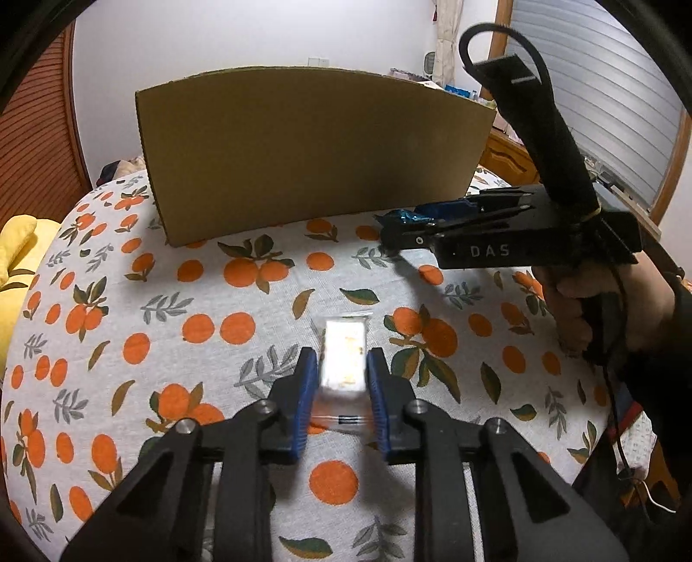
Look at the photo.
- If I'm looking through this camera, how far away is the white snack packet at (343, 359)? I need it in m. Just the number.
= 0.12
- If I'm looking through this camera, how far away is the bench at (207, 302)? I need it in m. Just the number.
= 0.15
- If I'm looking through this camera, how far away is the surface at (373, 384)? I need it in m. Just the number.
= 0.10
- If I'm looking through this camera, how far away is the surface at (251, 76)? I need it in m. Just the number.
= 0.11
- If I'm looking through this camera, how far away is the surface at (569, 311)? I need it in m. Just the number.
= 0.13
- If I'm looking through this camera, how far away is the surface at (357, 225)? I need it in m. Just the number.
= 0.22
